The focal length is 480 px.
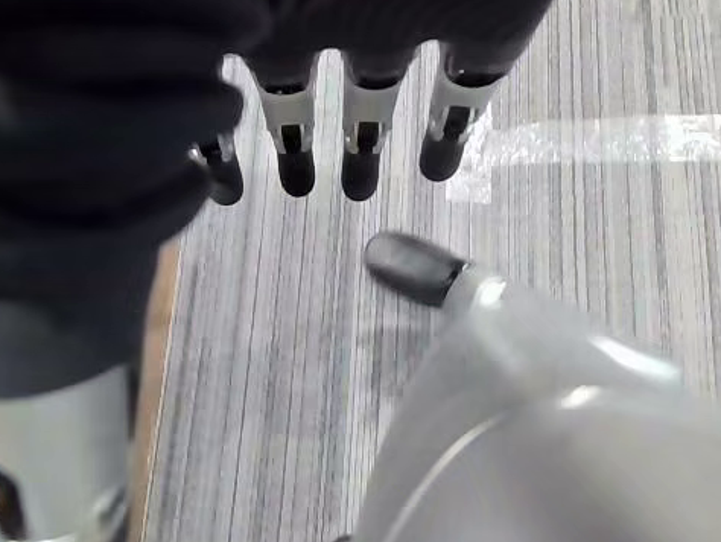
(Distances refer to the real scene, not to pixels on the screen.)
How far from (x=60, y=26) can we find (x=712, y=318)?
2.137 feet

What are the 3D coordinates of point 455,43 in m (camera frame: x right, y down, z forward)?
(0.021, -0.051, 0.110)

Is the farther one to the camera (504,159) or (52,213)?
(504,159)

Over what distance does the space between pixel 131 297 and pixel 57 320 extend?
0.013 metres

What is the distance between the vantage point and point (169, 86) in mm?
69

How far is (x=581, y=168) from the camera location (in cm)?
59.6

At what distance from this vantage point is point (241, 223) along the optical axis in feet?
2.107

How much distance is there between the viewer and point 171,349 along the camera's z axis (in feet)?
2.064

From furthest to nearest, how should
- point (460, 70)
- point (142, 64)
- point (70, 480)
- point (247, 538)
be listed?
point (247, 538) → point (460, 70) → point (70, 480) → point (142, 64)

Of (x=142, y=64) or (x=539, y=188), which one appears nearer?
(x=142, y=64)

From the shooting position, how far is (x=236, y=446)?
597 millimetres

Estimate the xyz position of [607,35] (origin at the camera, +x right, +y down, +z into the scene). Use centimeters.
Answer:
(29.1, -28.1, 61.5)

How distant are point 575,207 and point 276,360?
1.310ft

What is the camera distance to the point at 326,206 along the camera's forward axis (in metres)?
0.629

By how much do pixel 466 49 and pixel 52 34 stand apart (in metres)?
0.087

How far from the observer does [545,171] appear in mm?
601

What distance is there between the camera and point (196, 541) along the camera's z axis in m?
0.585

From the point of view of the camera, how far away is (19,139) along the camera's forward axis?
0.191 feet

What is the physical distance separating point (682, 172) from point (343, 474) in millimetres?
511

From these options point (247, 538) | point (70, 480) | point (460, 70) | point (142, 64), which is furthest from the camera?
point (247, 538)

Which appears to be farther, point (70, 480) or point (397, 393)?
point (397, 393)

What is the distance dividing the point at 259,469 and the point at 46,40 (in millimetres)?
605

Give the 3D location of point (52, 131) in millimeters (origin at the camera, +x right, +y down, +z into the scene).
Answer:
(-42, -19, 60)
